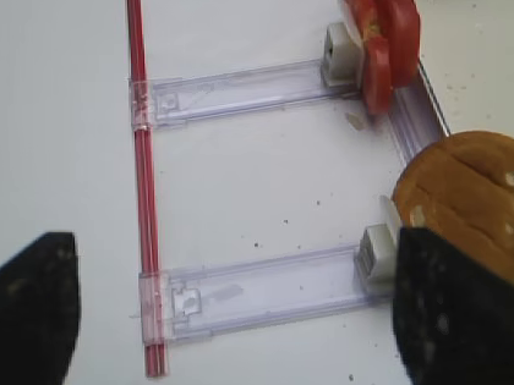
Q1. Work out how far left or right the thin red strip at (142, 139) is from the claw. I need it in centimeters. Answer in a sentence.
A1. The lateral move that lines the hand up with the thin red strip at (142, 139) is 5.7 centimeters to the left.

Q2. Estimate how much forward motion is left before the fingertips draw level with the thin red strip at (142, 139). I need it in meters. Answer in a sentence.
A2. Along the tool axis, the thin red strip at (142, 139) sits beyond the tool tip by 0.262 meters.

